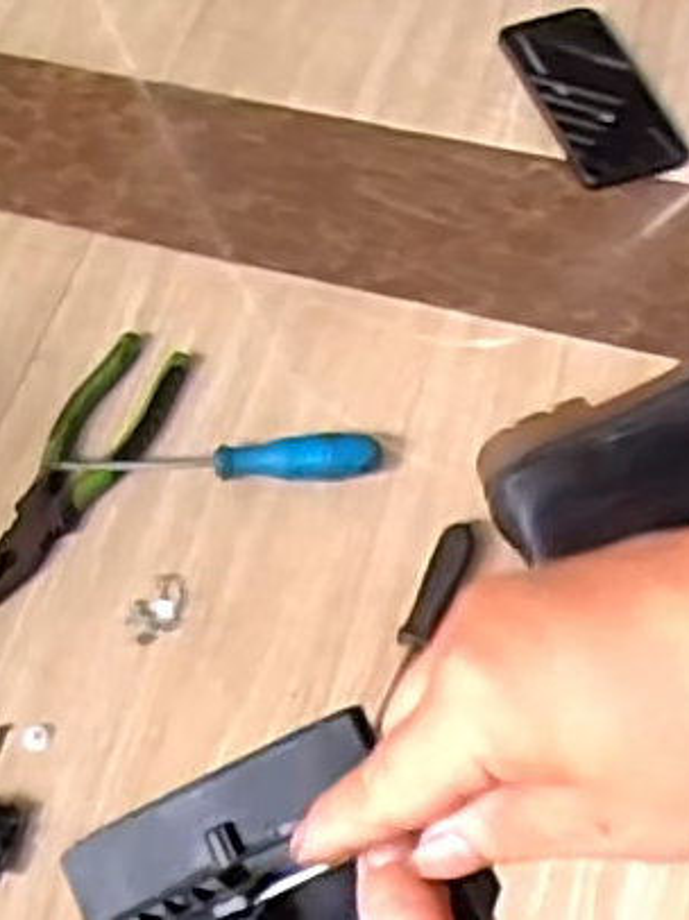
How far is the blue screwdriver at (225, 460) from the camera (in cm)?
79.3
